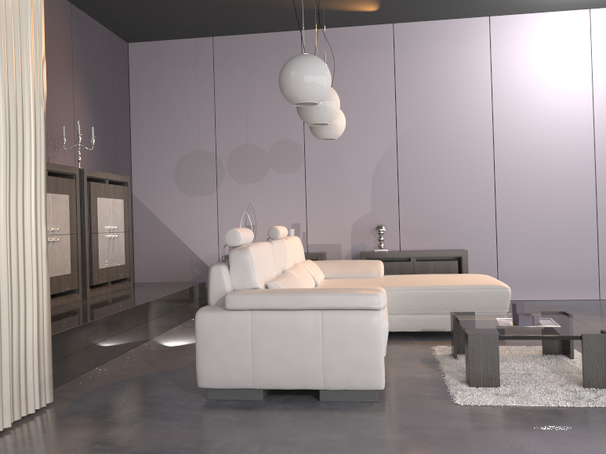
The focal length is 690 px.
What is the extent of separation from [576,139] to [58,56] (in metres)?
5.20

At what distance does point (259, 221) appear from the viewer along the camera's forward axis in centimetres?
770

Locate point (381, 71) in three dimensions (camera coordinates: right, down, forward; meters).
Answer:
(0.85, -1.68, 7.54)

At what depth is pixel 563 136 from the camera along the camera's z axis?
7344 millimetres

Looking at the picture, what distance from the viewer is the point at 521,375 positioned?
12.6 ft

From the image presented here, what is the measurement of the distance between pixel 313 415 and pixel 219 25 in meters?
5.20

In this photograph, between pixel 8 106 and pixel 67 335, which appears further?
pixel 67 335

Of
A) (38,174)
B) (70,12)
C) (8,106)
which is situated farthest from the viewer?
(70,12)

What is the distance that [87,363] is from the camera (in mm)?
4207

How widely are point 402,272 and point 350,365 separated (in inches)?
151

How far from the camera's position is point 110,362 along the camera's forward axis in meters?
4.48

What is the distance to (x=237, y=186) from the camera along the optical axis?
304 inches

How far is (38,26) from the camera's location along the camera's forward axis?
133 inches

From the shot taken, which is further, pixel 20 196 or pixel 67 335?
pixel 67 335

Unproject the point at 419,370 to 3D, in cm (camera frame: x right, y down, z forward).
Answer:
(67, 83, 409)

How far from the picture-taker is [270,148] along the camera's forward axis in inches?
302

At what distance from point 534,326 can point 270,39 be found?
4965 millimetres

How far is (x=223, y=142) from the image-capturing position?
7.74 m

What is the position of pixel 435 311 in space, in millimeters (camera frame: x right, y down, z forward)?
(961, 615, 5124)

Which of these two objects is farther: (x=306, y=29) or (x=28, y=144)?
(x=306, y=29)

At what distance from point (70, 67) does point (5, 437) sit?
4.28 metres

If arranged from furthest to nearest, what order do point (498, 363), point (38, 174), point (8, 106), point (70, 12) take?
point (70, 12) > point (498, 363) > point (38, 174) > point (8, 106)

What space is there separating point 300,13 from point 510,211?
300 cm
